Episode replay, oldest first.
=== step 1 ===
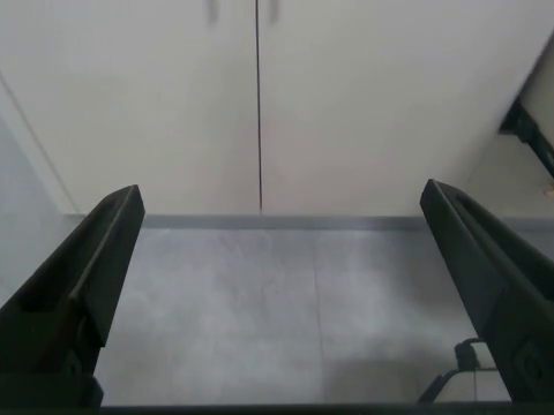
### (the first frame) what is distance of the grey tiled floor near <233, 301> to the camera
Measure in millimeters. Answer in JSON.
{"value_mm": 860}

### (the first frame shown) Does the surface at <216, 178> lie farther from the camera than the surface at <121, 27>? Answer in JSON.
{"value": true}

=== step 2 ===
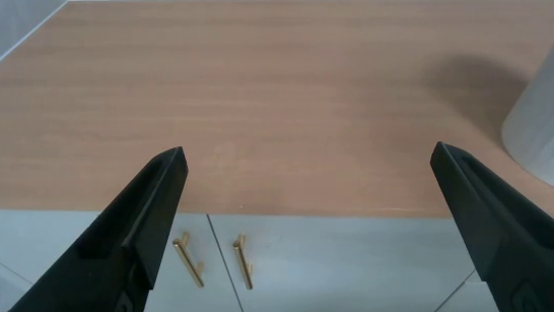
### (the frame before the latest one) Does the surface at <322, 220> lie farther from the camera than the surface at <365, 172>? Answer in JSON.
{"value": true}

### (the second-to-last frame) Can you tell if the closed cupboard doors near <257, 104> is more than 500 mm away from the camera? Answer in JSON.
{"value": true}

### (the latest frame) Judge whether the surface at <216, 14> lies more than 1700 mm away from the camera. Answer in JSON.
{"value": false}

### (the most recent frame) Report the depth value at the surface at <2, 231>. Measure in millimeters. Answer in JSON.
{"value_mm": 486}

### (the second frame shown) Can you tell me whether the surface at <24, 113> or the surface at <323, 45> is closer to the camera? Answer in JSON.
{"value": "surface at <24, 113>"}

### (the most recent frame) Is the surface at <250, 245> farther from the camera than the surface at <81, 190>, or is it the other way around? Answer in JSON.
{"value": "surface at <250, 245>"}

